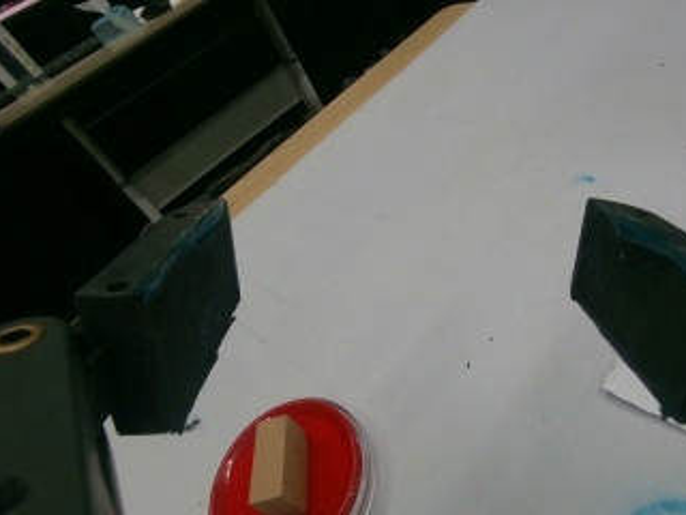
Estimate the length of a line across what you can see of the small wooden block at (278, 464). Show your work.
Real span ≈ 2.4 cm
Edge pixels: (251, 464), (307, 464)
Apparent span = 307 - 251 = 56 px
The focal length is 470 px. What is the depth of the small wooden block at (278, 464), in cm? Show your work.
Distance from the camera = focal length · real span / apparent span = 470 · 2.4 / 56 = 20.1 cm
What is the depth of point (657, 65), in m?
0.34
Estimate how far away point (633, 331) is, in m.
0.09
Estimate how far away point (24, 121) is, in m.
1.01
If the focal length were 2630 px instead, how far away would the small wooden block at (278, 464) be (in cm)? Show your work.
Distance from the camera = focal length · real span / apparent span = 2630 · 2.4 / 56 = 112.7 cm
